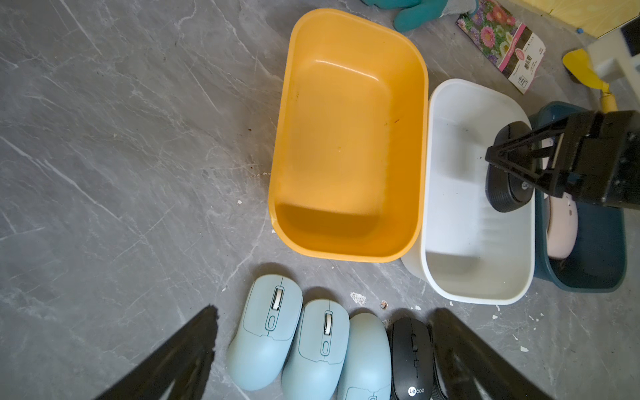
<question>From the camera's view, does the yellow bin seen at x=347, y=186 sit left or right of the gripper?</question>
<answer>right</answer>
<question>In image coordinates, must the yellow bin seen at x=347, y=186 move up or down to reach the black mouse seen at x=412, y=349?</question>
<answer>down</answer>
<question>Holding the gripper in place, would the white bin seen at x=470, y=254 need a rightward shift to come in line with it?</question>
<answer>no</answer>
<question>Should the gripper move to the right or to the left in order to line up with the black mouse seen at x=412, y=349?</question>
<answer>right</answer>
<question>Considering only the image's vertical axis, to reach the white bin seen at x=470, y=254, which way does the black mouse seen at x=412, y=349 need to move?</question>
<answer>up</answer>
